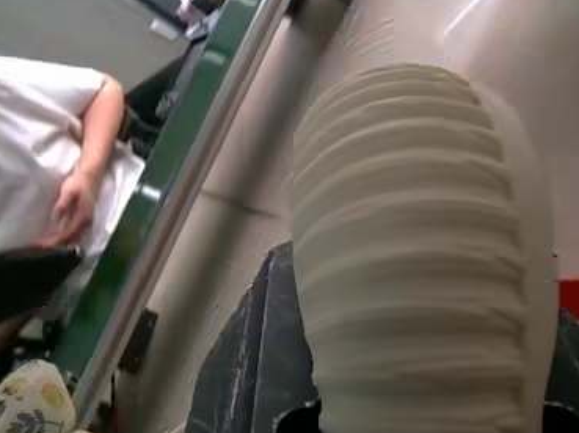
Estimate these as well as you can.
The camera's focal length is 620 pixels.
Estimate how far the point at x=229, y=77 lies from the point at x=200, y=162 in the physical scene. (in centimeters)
Approximately 7.2 centimetres
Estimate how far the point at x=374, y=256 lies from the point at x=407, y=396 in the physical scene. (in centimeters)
Approximately 1.4 centimetres
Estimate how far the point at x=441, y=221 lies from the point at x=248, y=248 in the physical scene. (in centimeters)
Approximately 42.7 centimetres
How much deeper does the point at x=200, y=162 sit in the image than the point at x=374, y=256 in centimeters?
Approximately 41.9 centimetres
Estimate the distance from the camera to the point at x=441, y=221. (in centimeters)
Approximately 6.1 centimetres
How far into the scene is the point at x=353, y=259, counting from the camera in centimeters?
Approximately 6.3 centimetres
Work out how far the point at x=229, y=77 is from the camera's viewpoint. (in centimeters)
Approximately 49.2 centimetres
